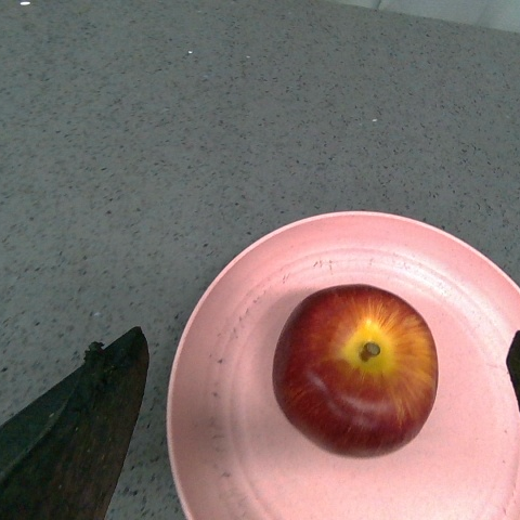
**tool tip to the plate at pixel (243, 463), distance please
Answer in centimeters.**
Around 15.1 centimeters.

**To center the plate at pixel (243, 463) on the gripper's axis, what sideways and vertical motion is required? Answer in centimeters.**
3.1 centimeters left and 13.4 centimeters down.

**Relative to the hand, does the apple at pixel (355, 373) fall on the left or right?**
Right.

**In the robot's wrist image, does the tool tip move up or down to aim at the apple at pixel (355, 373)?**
Down.

